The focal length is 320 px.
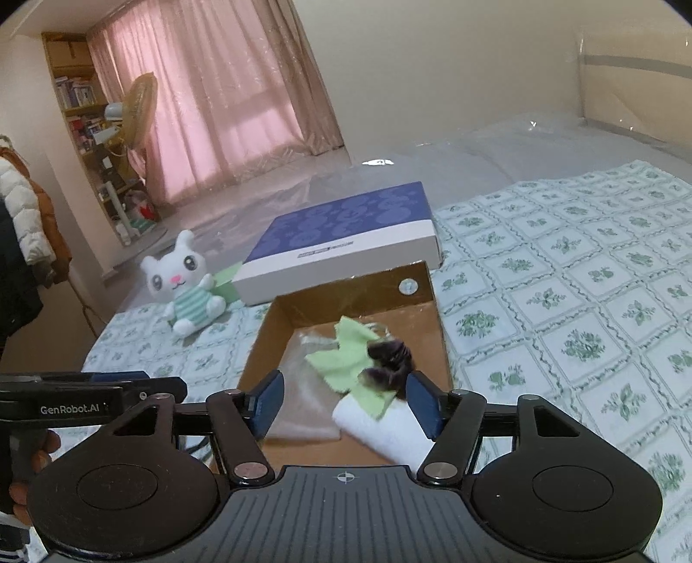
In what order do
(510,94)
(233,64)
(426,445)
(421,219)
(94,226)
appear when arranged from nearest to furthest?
(426,445) → (421,219) → (510,94) → (94,226) → (233,64)

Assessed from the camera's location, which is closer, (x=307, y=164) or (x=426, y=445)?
(x=426, y=445)

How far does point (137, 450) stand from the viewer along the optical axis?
55 millimetres

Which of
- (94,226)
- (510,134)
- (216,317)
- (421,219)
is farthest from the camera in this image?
(94,226)

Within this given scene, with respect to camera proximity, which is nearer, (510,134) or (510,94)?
(510,134)

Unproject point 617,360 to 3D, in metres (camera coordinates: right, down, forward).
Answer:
(0.287, 0.064, 0.246)

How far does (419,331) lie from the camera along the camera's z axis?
0.392m

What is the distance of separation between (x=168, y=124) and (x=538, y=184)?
214.8cm

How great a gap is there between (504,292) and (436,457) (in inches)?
14.94

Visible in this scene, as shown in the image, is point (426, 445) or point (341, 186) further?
point (341, 186)

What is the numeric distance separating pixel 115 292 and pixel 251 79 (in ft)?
4.946

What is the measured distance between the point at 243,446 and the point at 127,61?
2.580 meters

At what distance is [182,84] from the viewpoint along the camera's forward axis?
156.6cm

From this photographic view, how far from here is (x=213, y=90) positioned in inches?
63.56

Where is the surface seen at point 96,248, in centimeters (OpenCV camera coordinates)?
(-138.2, -28.8, 141.5)

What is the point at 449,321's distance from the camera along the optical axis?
0.384 metres

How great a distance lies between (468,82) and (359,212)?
98.0 cm

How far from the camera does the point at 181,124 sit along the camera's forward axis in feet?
5.637

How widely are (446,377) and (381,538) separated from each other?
0.305 metres

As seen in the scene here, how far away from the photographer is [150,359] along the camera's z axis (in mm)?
542

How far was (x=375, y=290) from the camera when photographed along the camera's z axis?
432 millimetres

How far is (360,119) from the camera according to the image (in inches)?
45.29

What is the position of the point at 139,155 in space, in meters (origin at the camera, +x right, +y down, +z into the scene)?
(-1.415, -0.998, 1.762)
